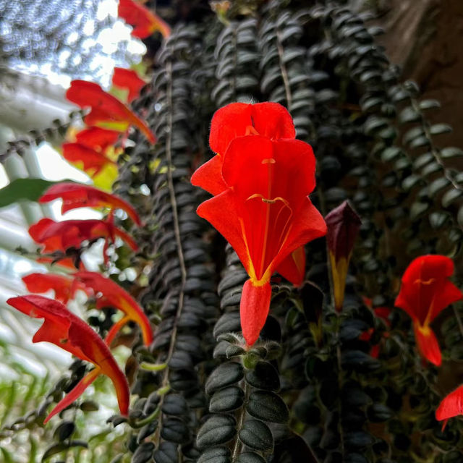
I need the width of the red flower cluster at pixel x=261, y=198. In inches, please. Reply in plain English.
The red flower cluster at pixel x=261, y=198: about 1.5 inches.
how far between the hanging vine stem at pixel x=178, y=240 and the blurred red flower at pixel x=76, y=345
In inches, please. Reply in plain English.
That's roughly 3.0 inches.
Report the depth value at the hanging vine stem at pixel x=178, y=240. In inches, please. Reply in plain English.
Roughly 12.0 inches from the viewpoint.
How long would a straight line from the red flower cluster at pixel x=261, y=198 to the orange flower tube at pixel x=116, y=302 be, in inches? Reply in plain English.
Roughly 3.9 inches in a straight line.
